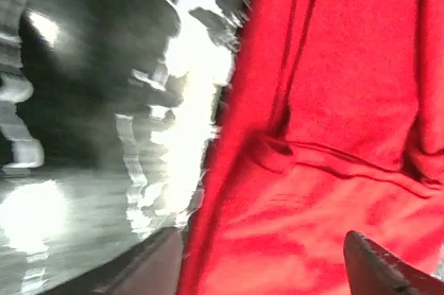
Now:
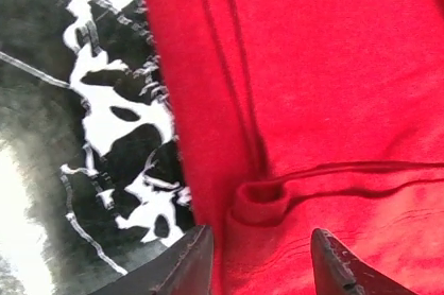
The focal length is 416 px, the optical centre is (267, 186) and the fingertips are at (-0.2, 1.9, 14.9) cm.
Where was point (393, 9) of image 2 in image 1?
[392, 52]
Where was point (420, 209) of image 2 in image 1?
[354, 197]
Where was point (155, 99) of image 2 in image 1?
[230, 49]
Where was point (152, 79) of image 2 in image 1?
[235, 34]
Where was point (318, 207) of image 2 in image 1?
[301, 173]
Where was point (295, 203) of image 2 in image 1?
[292, 164]
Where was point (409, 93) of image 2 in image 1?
[379, 112]
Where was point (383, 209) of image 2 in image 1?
[337, 189]
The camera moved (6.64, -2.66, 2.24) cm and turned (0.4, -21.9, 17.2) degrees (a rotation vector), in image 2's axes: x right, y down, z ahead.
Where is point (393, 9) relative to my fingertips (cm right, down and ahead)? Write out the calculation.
In image 1: (392, 52)
Lens distortion: small
Corrected for the turn = (392, 52) rotated by (-0.4, 21.9, -17.2) degrees = (536, -35)
Disparity in x = 536 - 393 = 143 px
Pixels from centre = 536 - 267 = 269 px
Depth = (focal length * move right - pixels from centre * move ahead) / disparity = (416 * 6.64 - 269 * 2.24) / 143 = (2762.24 - 602.56) / 143 = 2159.68 / 143 = 15.1 cm
Right of the camera = (x - centre x) * depth / focal length = (393 - 267) * 15.1 / 416 = 4.6 cm
Down from the camera = (y - centre y) * depth / focal length = (9 - 186) * 15.1 / 416 = -6.4 cm
From the fingertips = (right, down, depth) - fingertips = (4.6, -6.4, 15.1) - (-0.2, 1.9, 14.9) = (4.8, -8.3, 0.2) cm
Between the fingers? no
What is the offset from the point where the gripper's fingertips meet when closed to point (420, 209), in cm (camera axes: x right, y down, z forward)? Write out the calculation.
In image 1: (354, 197)
Lens distortion: small
Corrected for the turn = (354, 197) rotated by (-0.4, 21.9, -17.2) degrees = (541, 144)
Disparity in x = 541 - 420 = 121 px
Pixels from centre = 541 - 267 = 274 px
Depth = (focal length * move right - pixels from centre * move ahead) / disparity = (416 * 6.64 - 274 * 2.24) / 121 = (2762.24 - 613.76) / 121 = 2148.48 / 121 = 17.8 cm
Right of the camera = (x - centre x) * depth / focal length = (420 - 267) * 17.8 / 416 = 6.5 cm
Down from the camera = (y - centre y) * depth / focal length = (209 - 186) * 17.8 / 416 = 1.0 cm
From the fingertips = (right, down, depth) - fingertips = (6.5, 1.0, 17.8) - (-0.2, 1.9, 14.9) = (6.7, -0.9, 2.9) cm
Between the fingers? no
